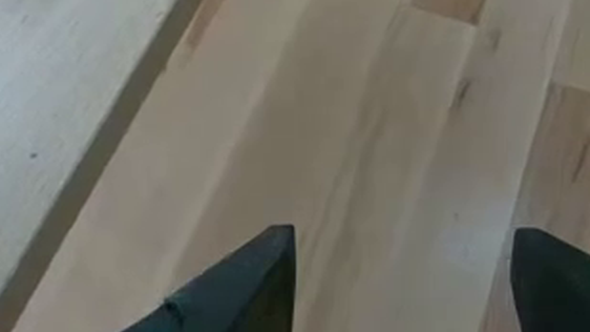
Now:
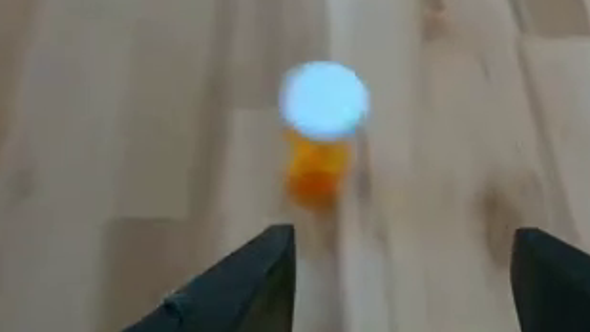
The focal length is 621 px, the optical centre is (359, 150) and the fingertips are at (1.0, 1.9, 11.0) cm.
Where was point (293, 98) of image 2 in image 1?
out of view
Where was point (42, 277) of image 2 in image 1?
[501, 108]
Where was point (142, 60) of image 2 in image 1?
out of view
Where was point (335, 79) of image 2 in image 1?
out of view
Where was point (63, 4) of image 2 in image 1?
out of view
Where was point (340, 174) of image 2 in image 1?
out of view
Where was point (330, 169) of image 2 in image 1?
out of view
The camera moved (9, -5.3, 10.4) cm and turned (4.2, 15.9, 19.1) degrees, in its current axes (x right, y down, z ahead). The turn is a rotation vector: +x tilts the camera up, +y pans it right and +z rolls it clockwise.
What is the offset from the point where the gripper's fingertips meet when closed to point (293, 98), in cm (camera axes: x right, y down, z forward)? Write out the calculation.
Same point in image 1: out of view, so can't triangulate
Depth by eye ≈ 19.7 cm
Right of the camera = (x - centre x) × depth / focal length = (293 - 359) × 19.7 / 621 = -2.1 cm
Down from the camera = (y - centre y) × depth / focal length = (98 - 150) × 19.7 / 621 = -1.6 cm
From the fingertips = (right, down, depth) - fingertips = (-2.1, -1.6, 19.7) - (1.0, 1.9, 11.0) = (-3.1, -3.5, 8.7) cm
Between the fingers? no
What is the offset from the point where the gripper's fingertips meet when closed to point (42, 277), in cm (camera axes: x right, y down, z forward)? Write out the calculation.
Same point in image 1: (501, 108)
Lens distortion: small
Corrected for the turn = (501, 108) rotated by (-4.2, -15.9, -19.1) degrees = (316, 139)
Parallax in x = 316 - 42 = 274 px
Pixels from centre = 316 - 359 = -43 px
Depth = (focal length × move right - pixels from centre × move ahead) / parallax = (621 × 9 - (-43) × 10.4) / 274 = (5589 - (-447.2)) / 274 = 6036.2 / 274 = 22.0 cm
Right of the camera = (x - centre x) × depth / focal length = (42 - 359) × 22.0 / 621 = -11.2 cm
Down from the camera = (y - centre y) × depth / focal length = (277 - 150) × 22.0 / 621 = 4.5 cm
From the fingertips = (right, down, depth) - fingertips = (-11.2, 4.5, 22.0) - (1.0, 1.9, 11.0) = (-12.2, 2.6, 11.0) cm
Between the fingers? no
